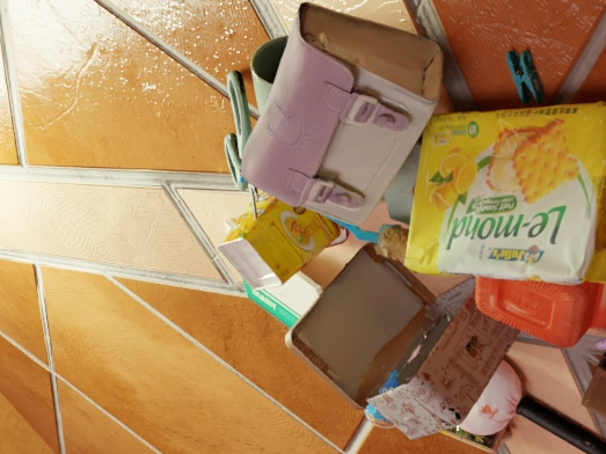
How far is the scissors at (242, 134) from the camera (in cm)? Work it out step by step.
Opposite edges: (237, 70), (253, 214)
True size across the view ≈ 17.1 cm
Size in the image = √((253 − 237)² + (214 − 70)²) = 145 px
Focal length ≈ 1060 px
Depth = focal length × true size / size in the image = 1060 × 17.1 / 145 = 125.0 cm
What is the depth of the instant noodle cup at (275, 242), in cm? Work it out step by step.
Opposite edges: (249, 286), (328, 218)
True size across the view ≈ 12.7 cm
Size in the image = √((328 − 249)² + (286 − 218)²) = 104 px
Depth = focal length × true size / size in the image = 1060 × 12.7 / 104 = 129.4 cm
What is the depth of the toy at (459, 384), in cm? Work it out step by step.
Opposite edges: (397, 391), (522, 391)
True size across the view ≈ 16.0 cm
Size in the image = 522 − 397 = 125 px
Depth = focal length × true size / size in the image = 1060 × 16.0 / 125 = 135.7 cm
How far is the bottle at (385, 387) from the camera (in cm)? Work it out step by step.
Opposite edges: (393, 368), (383, 427)
True size across the view ≈ 8.2 cm
Size in the image = √((393 − 383)² + (427 − 368)²) = 60 px
Depth = focal length × true size / size in the image = 1060 × 8.2 / 60 = 144.9 cm
